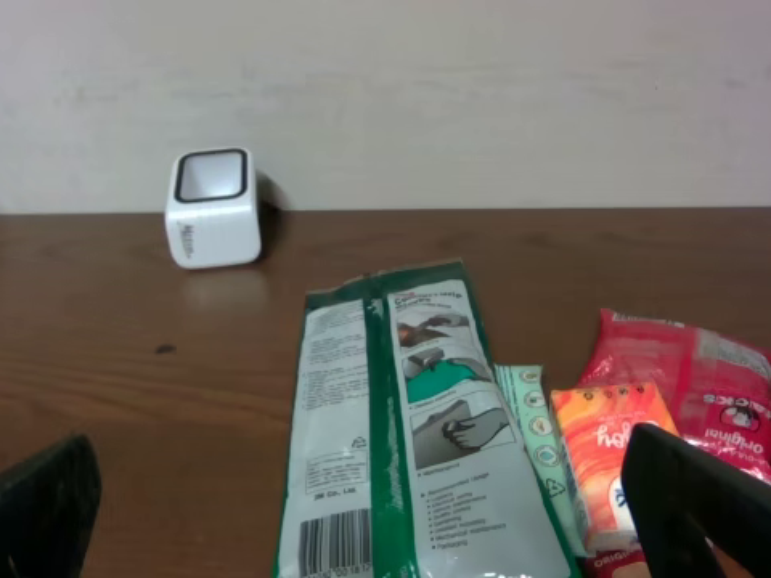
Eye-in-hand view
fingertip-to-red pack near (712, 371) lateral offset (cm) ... 20 to the right
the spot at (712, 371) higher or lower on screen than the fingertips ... higher
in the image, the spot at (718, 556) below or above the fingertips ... below
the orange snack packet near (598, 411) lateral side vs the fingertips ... right
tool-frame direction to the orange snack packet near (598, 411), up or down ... down
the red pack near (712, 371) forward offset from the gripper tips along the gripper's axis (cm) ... 18
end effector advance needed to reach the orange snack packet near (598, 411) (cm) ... 14
